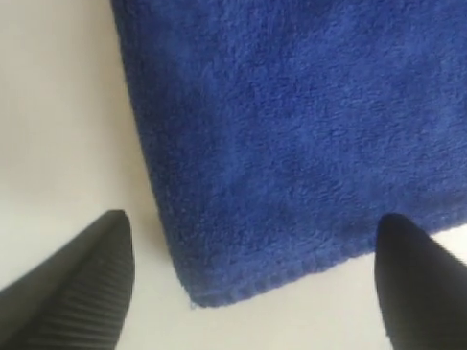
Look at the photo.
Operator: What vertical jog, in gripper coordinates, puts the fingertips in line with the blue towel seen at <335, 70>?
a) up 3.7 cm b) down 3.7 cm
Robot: a
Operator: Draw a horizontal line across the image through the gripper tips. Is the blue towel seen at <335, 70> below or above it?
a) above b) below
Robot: a
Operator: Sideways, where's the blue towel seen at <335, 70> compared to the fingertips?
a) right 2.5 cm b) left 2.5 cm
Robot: a
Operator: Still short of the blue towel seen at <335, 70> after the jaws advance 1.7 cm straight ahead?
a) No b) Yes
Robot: b
